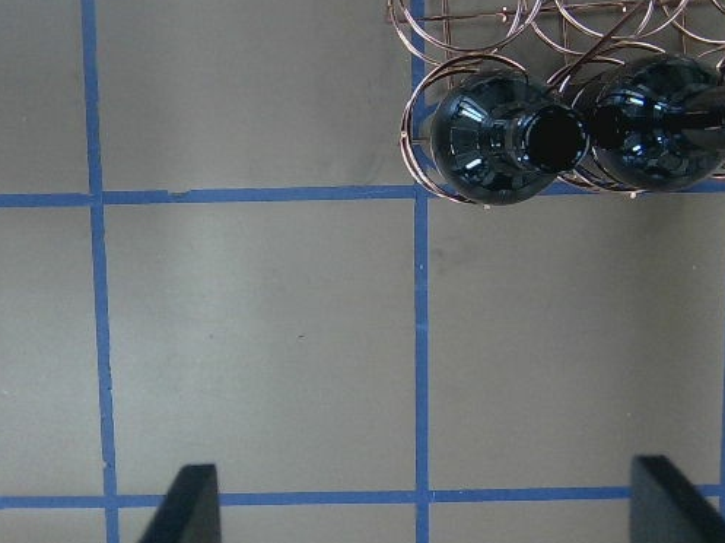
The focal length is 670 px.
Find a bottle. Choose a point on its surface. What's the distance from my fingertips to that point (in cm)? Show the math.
Where the fingertips would meet: pixel (420, 475), depth ~ 16.0 cm
Bottle: pixel (665, 124), depth ~ 31.9 cm
Ahead = object depth - fingertip depth = 31.9 - 16.0 = 15.9 cm
Right of the fingertips ~ 12.7 cm
Down from the fingertips ~ -10.6 cm
Total distance = sqrt(ahead**2 + right**2 + down**2) = sqrt(15.9**2 + 12.7**2 + (-10.6)**2) = 22.9 cm
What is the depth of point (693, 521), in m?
0.12
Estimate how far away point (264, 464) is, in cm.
52.8
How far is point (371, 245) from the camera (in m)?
0.51
